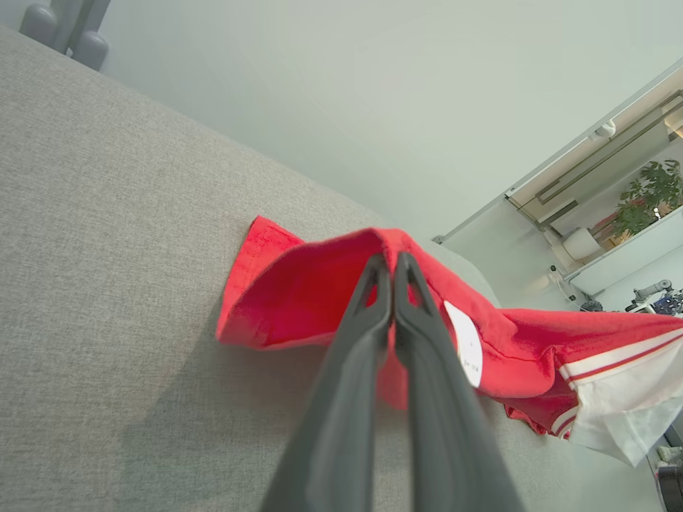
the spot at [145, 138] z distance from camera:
0.321 m
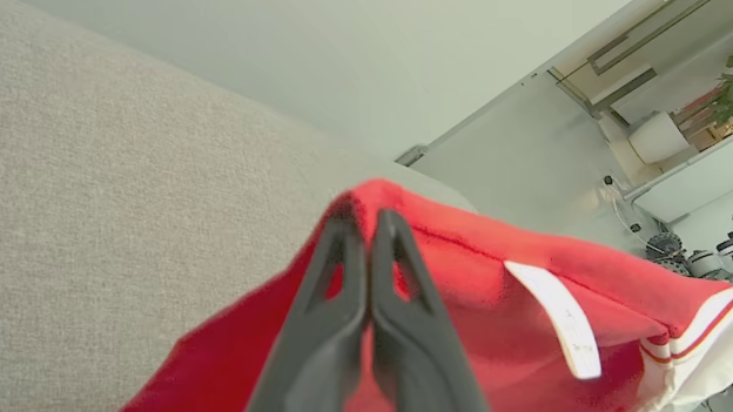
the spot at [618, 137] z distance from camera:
4.700 m
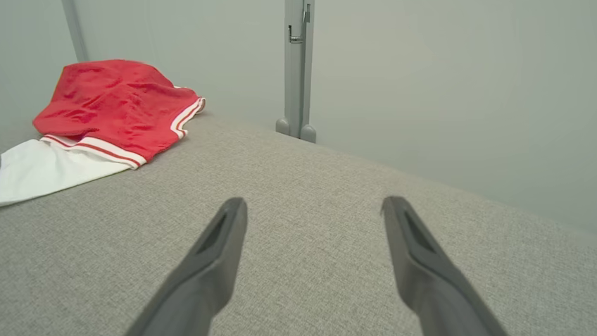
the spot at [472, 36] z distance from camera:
0.538 m
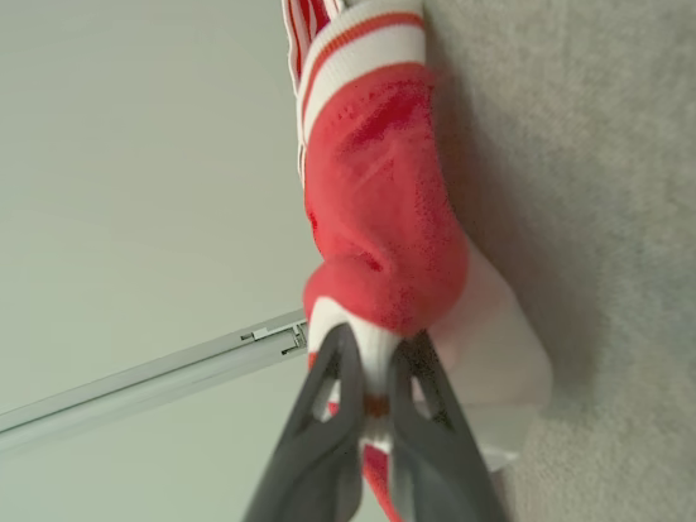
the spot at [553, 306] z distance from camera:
0.118 m
